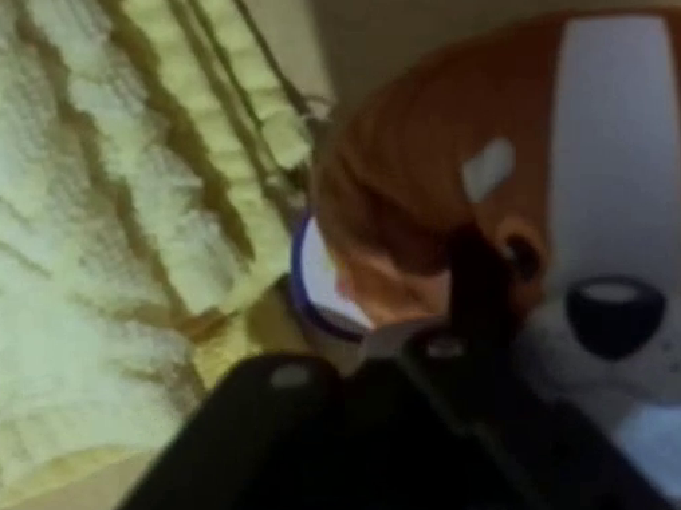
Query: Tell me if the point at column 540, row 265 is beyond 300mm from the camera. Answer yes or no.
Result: no
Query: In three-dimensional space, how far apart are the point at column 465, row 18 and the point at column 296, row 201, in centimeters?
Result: 4.7cm
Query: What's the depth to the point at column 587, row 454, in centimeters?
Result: 9.4cm
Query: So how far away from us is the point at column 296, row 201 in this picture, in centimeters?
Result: 19.1cm
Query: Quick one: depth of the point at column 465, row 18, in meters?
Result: 0.177m
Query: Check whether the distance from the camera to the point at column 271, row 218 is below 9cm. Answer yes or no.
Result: no
